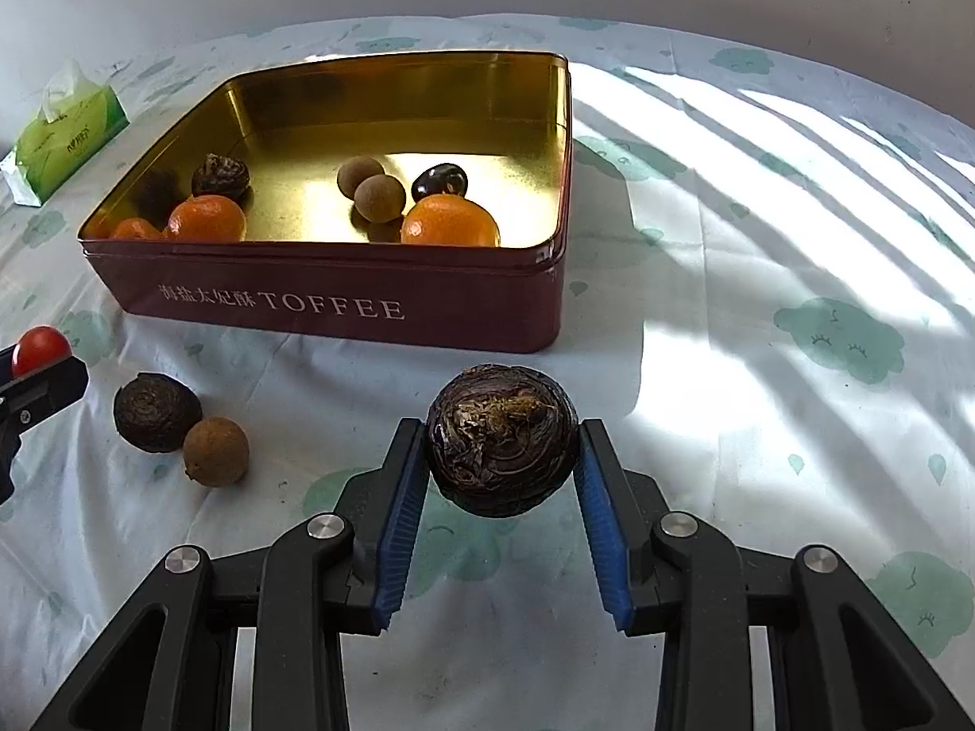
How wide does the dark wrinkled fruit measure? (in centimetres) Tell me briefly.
I'd estimate 3.6cm.
